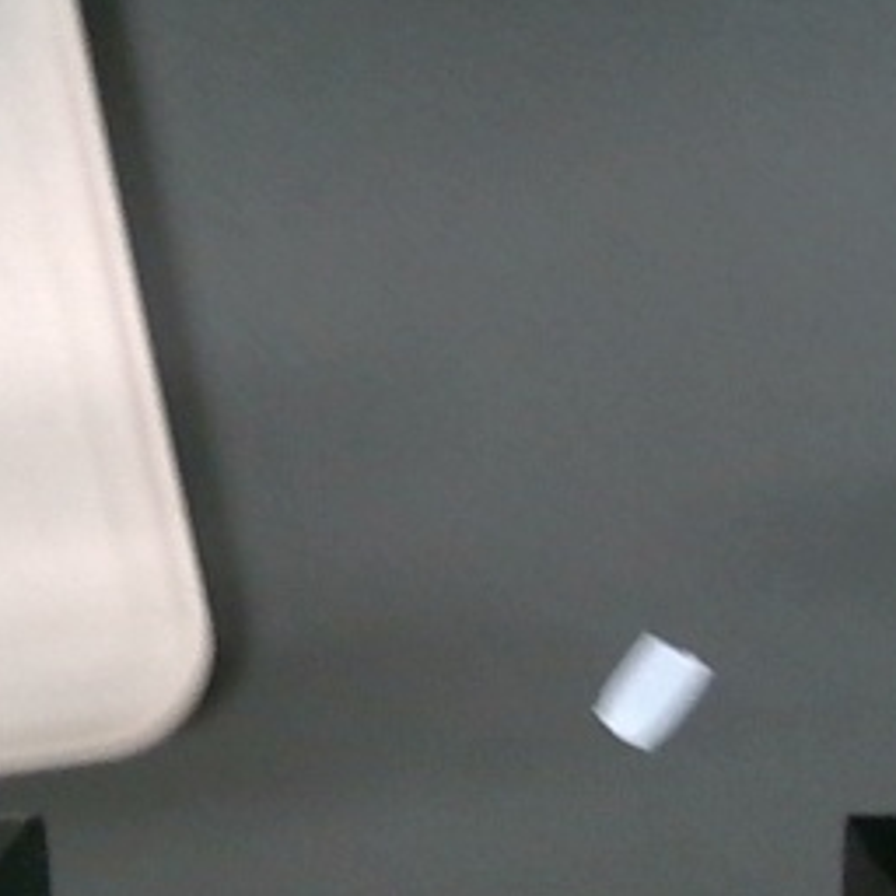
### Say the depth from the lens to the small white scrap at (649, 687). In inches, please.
14.5 in

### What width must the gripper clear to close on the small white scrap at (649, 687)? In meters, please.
0.025 m

